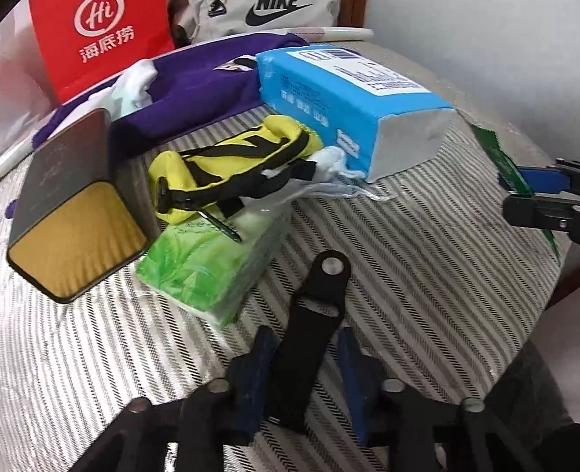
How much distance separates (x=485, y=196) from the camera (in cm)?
18.8

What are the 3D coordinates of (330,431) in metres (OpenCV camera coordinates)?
(0.017, 0.085, 0.095)

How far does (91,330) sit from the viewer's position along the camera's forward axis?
120mm

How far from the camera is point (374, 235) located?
0.16 metres

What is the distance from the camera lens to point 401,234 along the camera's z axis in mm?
160

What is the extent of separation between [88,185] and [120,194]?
2.0 cm

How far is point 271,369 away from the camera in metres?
0.11

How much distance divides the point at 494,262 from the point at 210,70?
1.333 feet

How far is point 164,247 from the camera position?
0.414 ft

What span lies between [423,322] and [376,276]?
37 mm

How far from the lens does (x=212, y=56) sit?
1.123ft

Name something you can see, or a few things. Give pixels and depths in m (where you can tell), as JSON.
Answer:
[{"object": "packet", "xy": [495, 158], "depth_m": 0.100}, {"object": "blue tissue pack", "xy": [348, 104], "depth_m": 0.150}, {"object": "flat black strap", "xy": [310, 325], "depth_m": 0.124}, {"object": "red bag", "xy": [98, 30]}, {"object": "green tissue pack", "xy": [207, 259], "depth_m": 0.115}, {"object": "striped mattress", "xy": [419, 276], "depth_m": 0.142}]

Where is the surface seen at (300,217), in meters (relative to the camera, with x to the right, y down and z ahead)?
(0.006, -0.012, 0.166)

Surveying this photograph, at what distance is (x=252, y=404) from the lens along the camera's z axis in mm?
69

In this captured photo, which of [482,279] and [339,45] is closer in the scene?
[482,279]

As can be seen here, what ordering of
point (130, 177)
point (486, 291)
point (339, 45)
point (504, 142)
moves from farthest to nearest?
point (339, 45), point (504, 142), point (130, 177), point (486, 291)

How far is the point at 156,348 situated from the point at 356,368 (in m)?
0.10

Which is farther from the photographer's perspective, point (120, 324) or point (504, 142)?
point (504, 142)
